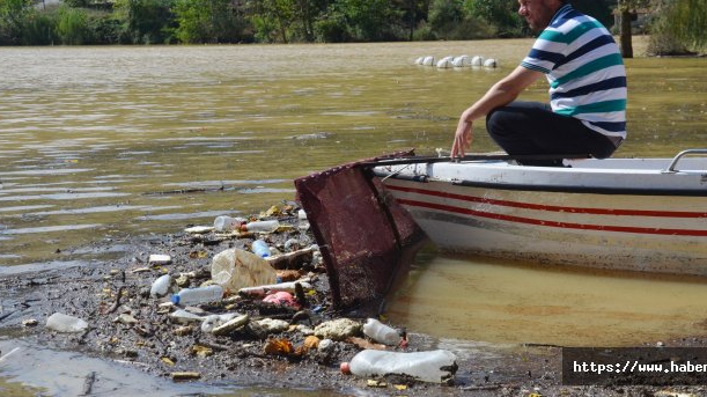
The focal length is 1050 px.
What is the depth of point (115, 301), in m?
6.00
